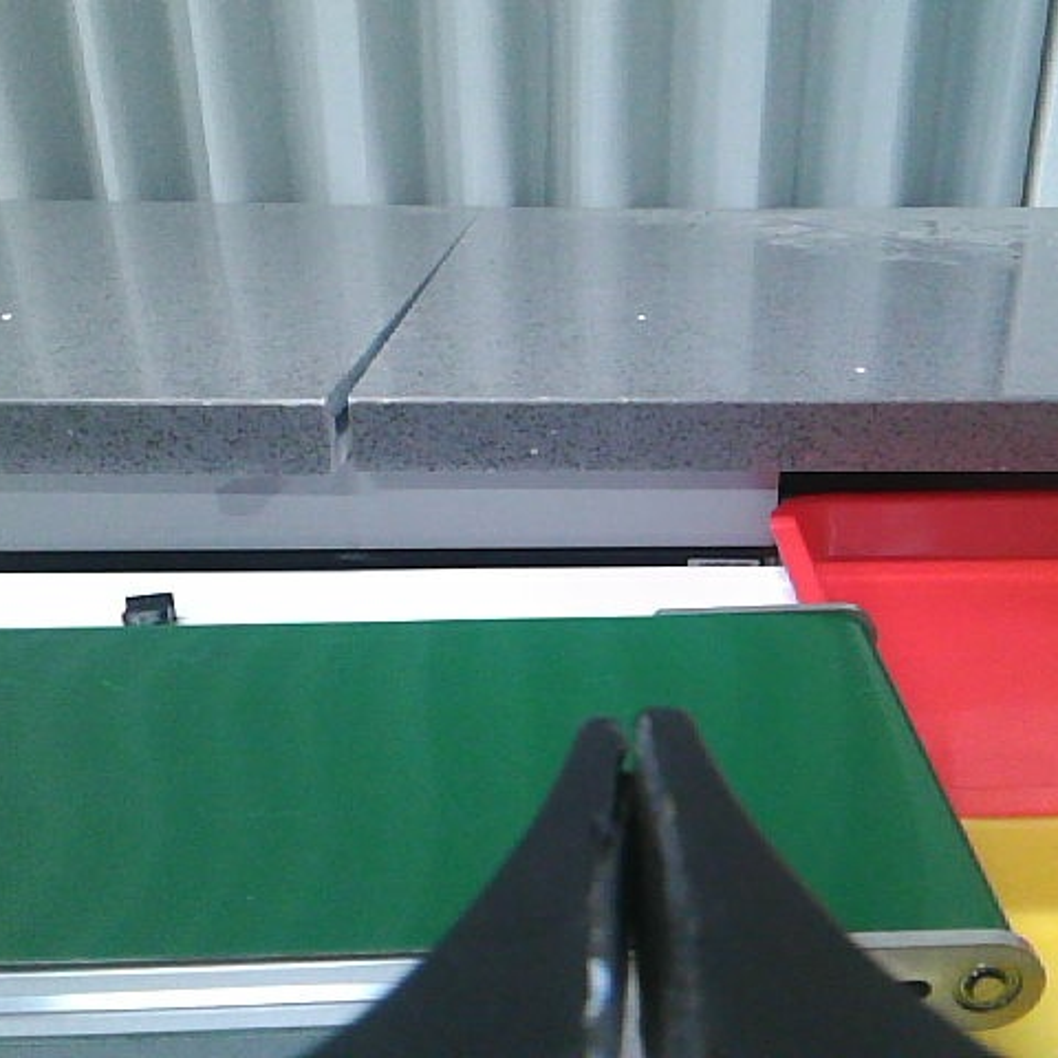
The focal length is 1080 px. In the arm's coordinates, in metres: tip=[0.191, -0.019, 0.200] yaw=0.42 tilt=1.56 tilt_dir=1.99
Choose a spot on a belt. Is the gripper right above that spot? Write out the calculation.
Belt: at (371, 748)
Going straight down, the gripper lands: below the picture
Error right in the picture: about -0.081 m
Error up in the picture: about 0.173 m
Picture right, in the arm's axes = (cos(yaw), sin(yaw)) = (cos(0.42), sin(0.42)) = (0.913, 0.408)
Picture up, in the arm's axes = (-sin(yaw), cos(yaw)) = (-0.408, 0.913)
Move = error right * picture right + error up * picture up = -0.081 * (0.913, 0.408) + 0.173 * (-0.408, 0.913) = (-0.145, 0.125) m
New position = tip + move = (0.191, -0.019) + (-0.145, 0.125) = (0.046, 0.106) m
Distance to move = sqrt((-0.145)^2 + 0.125^2) = 0.191 m
Lined up (within 0.02 m)? 0.191 >= 0.02, so no
